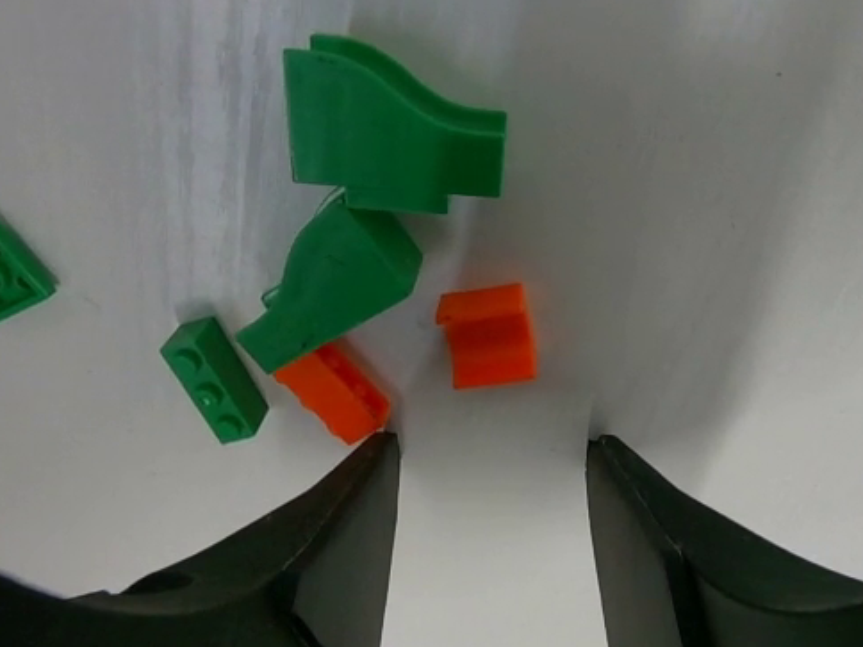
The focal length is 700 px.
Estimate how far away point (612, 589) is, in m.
0.122
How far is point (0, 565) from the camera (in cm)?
17.4
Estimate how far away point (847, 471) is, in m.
0.147
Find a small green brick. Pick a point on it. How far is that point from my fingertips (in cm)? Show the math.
Where the fingertips would meet: at (490, 452), depth ~ 14.9 cm
Small green brick: at (198, 352), depth ~ 12.9 cm
Ahead = object depth - fingertip depth = 12.9 - 14.9 = -2.0 cm
Right of the fingertips ~ -5.3 cm
Down from the fingertips ~ -2.1 cm
Total distance = sqrt(ahead**2 + right**2 + down**2) = sqrt((-2.0)**2 + (-5.3)**2 + (-2.1)**2) = 6.0 cm
